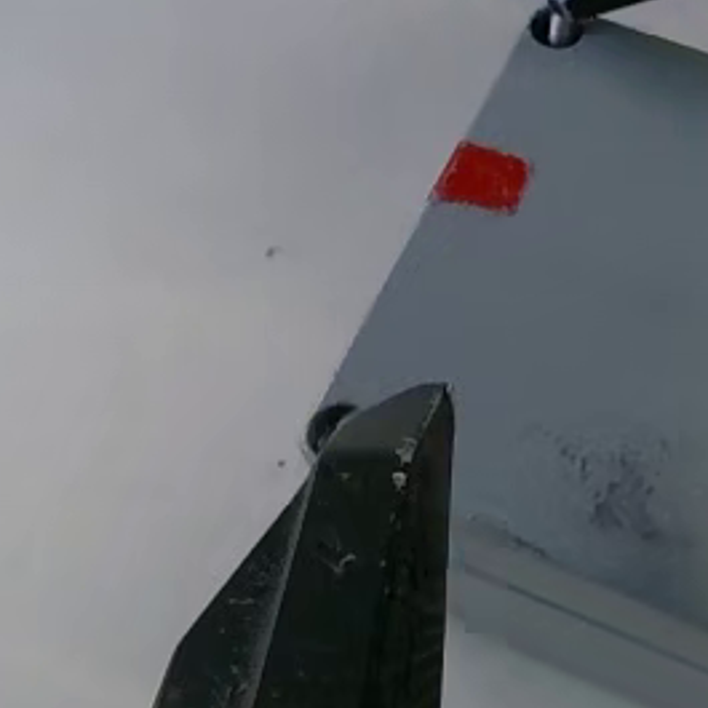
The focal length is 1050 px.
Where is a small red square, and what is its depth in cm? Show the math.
Pixel: (487, 180)
Edges: (444, 169), (524, 189)
Size in pixels = sqrt((524 - 444)^2 + (189 - 169)^2) = 82 px
Physical size: about 1.1 cm
Distance from the camera = focal length * physical size / size in pixels = 1050 * 1.1 / 82 = 14.1 cm
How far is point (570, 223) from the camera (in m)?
0.132
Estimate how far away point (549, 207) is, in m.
0.133
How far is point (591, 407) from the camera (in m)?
0.120
